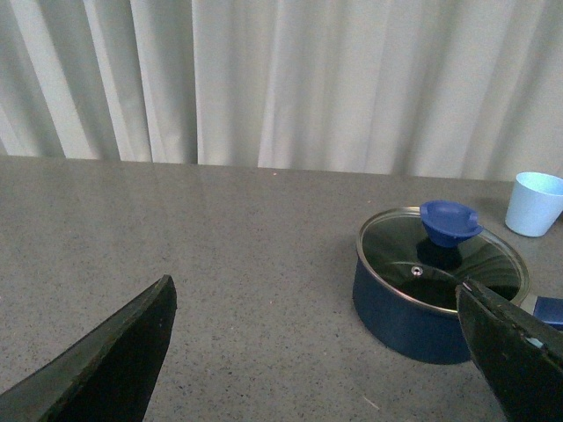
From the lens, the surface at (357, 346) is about 36.8 cm away.
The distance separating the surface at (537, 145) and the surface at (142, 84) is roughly 76.0 cm.
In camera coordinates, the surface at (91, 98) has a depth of 70.6 cm.
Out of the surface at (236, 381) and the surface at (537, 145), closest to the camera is the surface at (236, 381).
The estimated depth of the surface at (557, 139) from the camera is 66.6 cm.
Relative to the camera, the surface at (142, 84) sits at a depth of 64.3 cm.
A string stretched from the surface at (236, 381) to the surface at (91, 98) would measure 64.4 cm.
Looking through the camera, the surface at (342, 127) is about 68.5 cm away.
